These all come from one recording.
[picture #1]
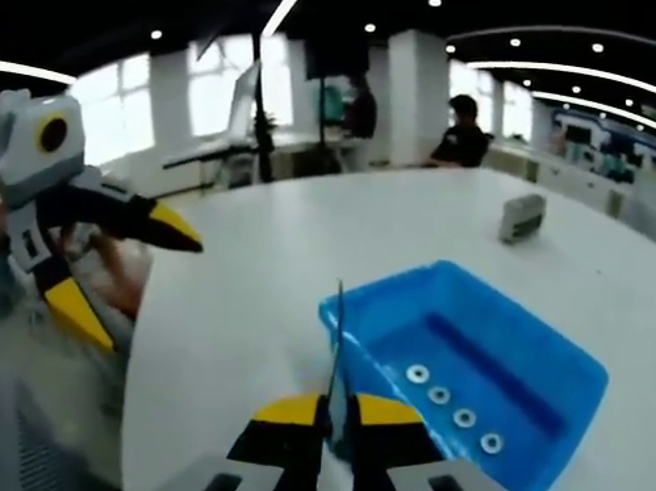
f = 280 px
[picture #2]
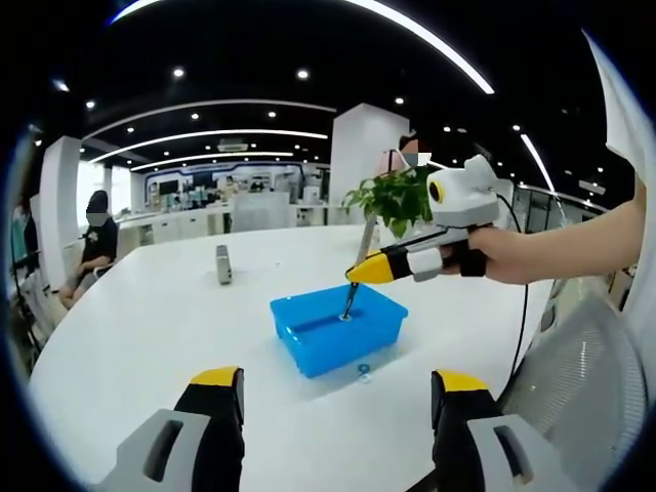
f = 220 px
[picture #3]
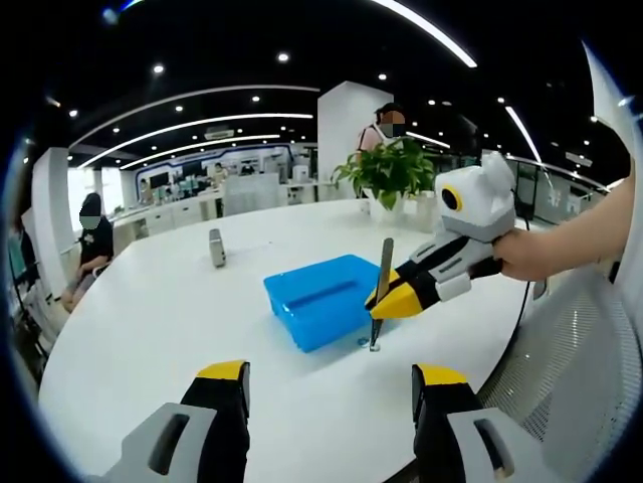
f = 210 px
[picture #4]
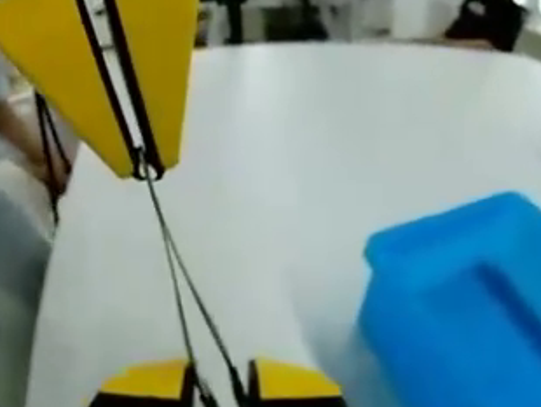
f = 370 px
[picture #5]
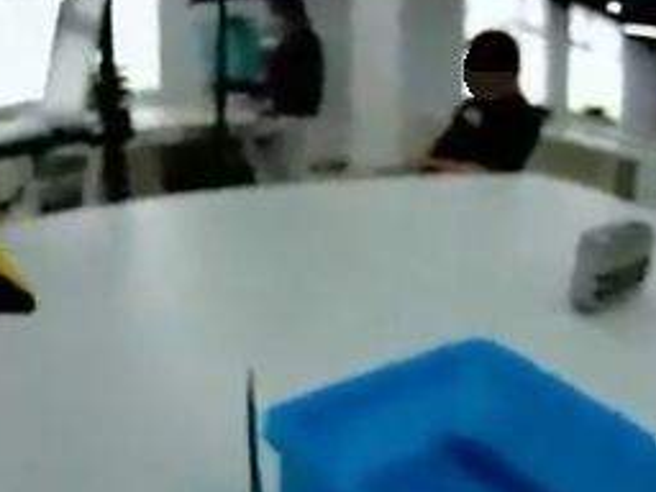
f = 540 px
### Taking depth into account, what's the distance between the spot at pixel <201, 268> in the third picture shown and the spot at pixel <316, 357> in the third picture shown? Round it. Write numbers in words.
Thirty-nine centimetres

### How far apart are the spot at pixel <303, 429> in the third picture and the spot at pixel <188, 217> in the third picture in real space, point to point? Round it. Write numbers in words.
Two hundred sixty-seven centimetres

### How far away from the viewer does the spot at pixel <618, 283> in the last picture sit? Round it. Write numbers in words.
Forty-four centimetres

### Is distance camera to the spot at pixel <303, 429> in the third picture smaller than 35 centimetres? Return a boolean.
True

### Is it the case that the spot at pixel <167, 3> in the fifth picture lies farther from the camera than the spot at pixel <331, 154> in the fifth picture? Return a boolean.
False

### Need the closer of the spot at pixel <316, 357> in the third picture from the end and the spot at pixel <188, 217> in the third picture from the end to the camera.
The spot at pixel <316, 357> in the third picture from the end

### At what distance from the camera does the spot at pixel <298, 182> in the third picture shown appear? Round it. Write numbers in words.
Three hundred thirty-three centimetres

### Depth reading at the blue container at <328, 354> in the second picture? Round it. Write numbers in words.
Twenty-three centimetres

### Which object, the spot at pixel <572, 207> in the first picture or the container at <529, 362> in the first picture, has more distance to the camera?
The spot at pixel <572, 207> in the first picture

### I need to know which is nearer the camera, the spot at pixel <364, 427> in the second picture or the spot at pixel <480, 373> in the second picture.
The spot at pixel <364, 427> in the second picture

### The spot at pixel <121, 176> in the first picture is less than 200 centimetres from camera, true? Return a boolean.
False

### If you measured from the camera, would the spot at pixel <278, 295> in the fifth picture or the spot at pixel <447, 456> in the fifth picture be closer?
The spot at pixel <447, 456> in the fifth picture

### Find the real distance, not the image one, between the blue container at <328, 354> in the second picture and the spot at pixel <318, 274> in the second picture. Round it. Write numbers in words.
Thirty-four centimetres

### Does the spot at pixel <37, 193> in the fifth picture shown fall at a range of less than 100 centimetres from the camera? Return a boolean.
False

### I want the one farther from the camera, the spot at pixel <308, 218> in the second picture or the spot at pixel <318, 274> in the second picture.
The spot at pixel <308, 218> in the second picture

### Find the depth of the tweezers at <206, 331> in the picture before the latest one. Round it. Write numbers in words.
Eighteen centimetres

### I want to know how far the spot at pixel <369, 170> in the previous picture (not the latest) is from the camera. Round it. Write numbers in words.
Thirty-one centimetres

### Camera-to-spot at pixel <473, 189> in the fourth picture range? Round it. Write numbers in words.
Twenty-nine centimetres

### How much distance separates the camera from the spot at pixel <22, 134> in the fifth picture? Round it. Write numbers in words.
Seventy centimetres

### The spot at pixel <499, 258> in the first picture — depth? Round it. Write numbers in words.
Thirty-three centimetres

